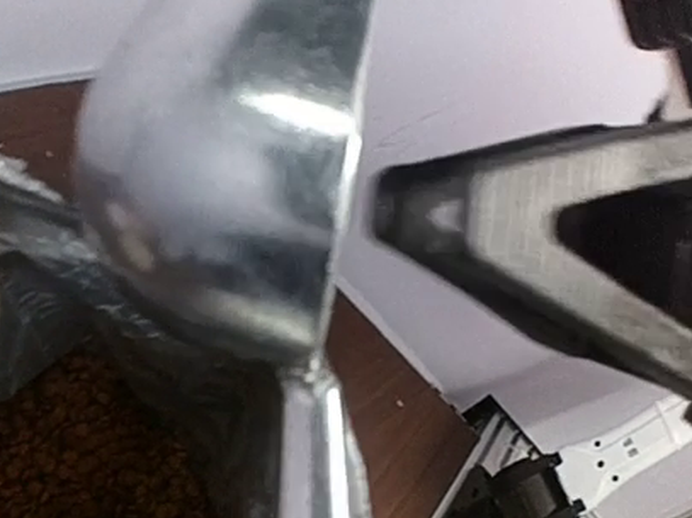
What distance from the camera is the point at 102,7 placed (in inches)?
26.70

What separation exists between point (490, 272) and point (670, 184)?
40 millimetres

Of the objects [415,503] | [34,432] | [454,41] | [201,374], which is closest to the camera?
[201,374]

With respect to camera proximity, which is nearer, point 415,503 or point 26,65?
point 415,503

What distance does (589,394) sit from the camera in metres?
0.656

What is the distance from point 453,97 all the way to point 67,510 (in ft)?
1.861

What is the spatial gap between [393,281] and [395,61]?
0.899 feet

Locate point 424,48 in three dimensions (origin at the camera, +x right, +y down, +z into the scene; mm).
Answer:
(91, -246, 634)

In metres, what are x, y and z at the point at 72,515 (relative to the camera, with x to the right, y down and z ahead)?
(-0.131, 0.120, 0.231)

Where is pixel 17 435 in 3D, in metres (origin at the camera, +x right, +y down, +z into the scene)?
(-0.159, 0.082, 0.236)

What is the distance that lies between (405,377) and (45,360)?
0.480 meters

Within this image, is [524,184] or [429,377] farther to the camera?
[429,377]

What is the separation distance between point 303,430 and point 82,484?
225 mm

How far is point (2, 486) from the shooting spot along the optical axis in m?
0.222

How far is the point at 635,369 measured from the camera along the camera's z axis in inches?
3.86

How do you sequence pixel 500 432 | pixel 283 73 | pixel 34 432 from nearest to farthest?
pixel 283 73, pixel 34 432, pixel 500 432

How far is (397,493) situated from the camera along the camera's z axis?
1.760 ft

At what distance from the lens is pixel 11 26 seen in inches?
22.80

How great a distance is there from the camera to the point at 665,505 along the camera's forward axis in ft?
2.022

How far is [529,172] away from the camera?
8.9cm

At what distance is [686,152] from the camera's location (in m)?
0.091

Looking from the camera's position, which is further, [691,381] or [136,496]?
[136,496]

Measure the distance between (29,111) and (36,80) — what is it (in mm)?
77
